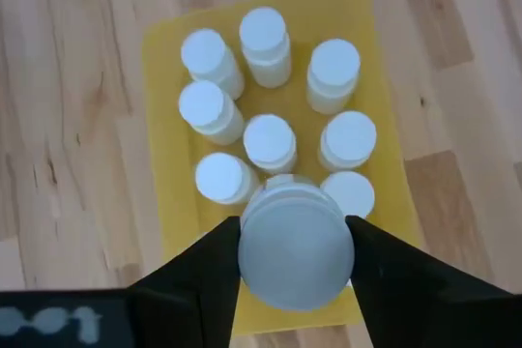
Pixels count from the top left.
I'm wondering whether the white bottle is less wide than 6 cm. (yes/no)
Yes

